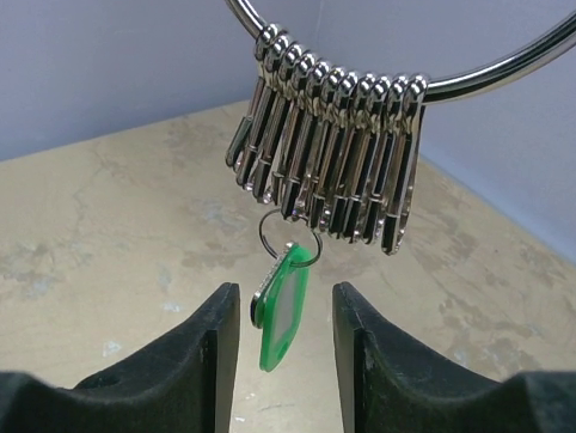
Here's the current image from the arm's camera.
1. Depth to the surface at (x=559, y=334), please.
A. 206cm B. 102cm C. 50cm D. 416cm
C
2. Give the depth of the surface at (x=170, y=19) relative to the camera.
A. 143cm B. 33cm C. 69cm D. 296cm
C
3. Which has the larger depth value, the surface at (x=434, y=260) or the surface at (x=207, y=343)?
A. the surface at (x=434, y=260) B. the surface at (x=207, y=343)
A
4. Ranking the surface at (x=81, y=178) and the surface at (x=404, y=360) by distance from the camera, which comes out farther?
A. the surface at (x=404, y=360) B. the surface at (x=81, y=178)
B
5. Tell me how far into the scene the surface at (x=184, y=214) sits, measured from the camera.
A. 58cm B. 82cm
A
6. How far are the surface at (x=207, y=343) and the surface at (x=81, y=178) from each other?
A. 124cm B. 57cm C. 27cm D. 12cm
B
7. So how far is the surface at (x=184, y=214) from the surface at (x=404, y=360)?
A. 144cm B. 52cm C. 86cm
B
